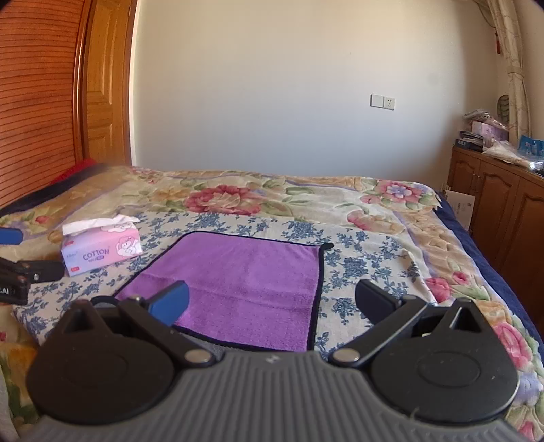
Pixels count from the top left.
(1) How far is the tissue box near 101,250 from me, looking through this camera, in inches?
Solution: 14.5 in or so.
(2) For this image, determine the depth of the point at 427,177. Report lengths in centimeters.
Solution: Roughly 157.2 cm.
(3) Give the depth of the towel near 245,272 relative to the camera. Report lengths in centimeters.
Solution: Roughly 40.1 cm.
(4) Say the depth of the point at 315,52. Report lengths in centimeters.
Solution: Estimated at 138.5 cm.
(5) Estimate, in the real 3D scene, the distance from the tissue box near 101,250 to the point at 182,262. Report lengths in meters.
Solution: Around 0.154 m.
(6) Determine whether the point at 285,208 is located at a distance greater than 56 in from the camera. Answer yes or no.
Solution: No.
